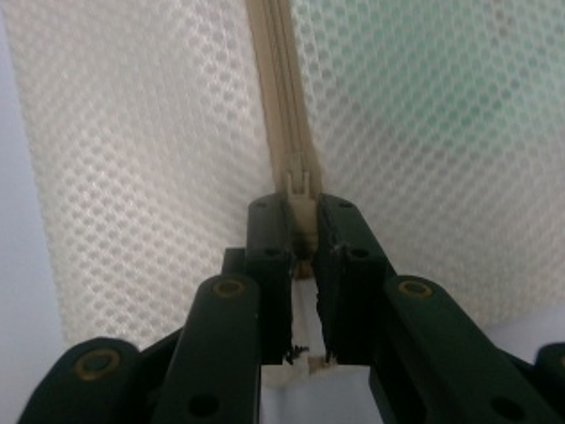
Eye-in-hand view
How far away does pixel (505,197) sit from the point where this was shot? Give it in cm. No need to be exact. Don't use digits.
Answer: Thirteen centimetres.
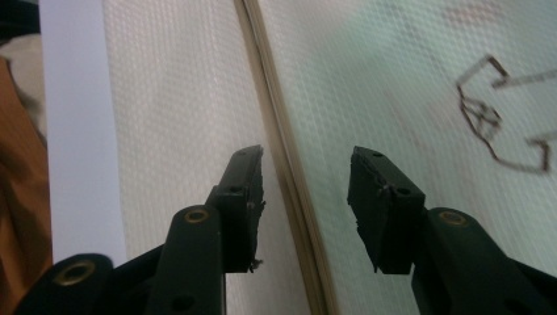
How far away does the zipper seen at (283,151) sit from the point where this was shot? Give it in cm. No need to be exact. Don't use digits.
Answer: Fourteen centimetres.
